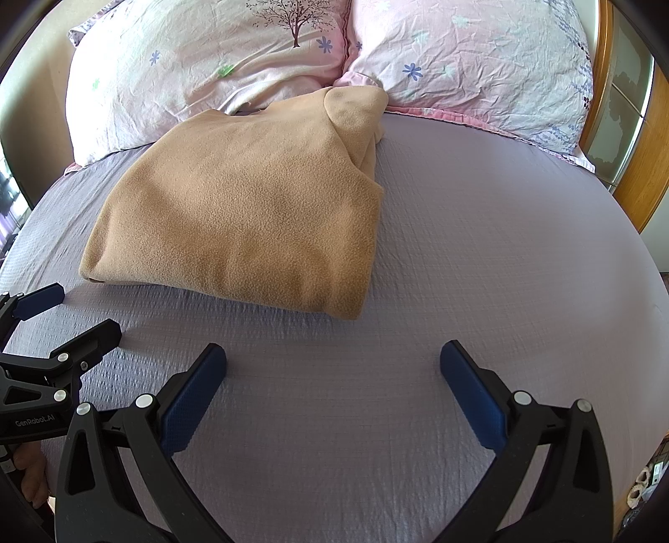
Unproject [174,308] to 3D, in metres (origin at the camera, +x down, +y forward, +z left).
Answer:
(0.020, 0.128, 0.093)

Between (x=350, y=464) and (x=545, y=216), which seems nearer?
(x=350, y=464)

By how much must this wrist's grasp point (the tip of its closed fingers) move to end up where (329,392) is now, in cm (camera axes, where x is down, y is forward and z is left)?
(1.6, -2.4, 0.4)

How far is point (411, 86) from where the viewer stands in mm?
265

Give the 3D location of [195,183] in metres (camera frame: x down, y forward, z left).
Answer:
(-0.051, 0.125, 0.079)

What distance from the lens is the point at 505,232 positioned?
0.171 m

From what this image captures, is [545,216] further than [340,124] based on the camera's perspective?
Yes

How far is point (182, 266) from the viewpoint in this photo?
0.338 ft

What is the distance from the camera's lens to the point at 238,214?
112 mm

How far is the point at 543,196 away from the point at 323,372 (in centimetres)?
29.0

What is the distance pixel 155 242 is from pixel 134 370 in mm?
72

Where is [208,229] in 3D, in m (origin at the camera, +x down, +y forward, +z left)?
(-0.021, 0.110, 0.060)

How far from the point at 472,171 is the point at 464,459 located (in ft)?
0.810

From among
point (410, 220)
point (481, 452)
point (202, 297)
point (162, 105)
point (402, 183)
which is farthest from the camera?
point (162, 105)

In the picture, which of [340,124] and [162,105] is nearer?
[340,124]

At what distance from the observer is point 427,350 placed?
0.118 meters

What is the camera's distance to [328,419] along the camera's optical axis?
0.320ft

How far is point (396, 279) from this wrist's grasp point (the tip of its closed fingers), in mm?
49

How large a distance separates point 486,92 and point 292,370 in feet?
1.296

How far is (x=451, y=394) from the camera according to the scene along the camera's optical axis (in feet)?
0.339

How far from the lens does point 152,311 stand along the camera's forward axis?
0.415 ft

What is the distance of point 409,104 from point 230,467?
41.2cm

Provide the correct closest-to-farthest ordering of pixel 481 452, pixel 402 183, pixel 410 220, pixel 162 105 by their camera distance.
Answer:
pixel 481 452
pixel 410 220
pixel 402 183
pixel 162 105

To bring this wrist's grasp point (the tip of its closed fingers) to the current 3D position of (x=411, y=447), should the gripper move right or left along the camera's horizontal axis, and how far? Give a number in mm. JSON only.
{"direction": "right", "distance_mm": 32}

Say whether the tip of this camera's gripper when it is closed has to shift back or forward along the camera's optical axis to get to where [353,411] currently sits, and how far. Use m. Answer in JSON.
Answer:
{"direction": "back", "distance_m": 0.029}

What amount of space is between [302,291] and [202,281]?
0.046 meters

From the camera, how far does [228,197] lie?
4.61 inches
